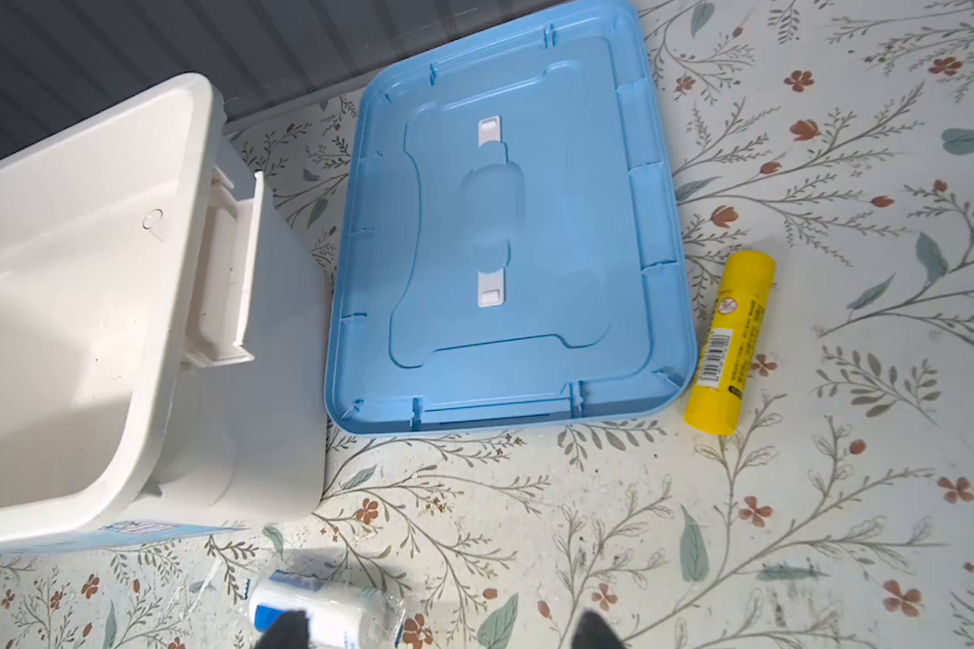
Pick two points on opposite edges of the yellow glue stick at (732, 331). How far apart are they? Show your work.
Physical size ≈ 10.0 cm
Edge pixels: (707, 432), (752, 251)
Size in pixels = √((752 − 707)² + (432 − 251)²) = 187 px
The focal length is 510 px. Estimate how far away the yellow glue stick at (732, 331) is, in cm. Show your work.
Distance = focal length × physical size / size in pixels = 510 × 10.0 / 187 = 27.3 cm
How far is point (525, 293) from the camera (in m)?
0.351
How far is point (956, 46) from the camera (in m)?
0.312
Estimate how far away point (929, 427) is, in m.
0.248
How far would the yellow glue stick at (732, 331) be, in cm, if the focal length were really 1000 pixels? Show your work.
Distance = focal length × physical size / size in pixels = 1000 × 10.0 / 187 = 53.5 cm
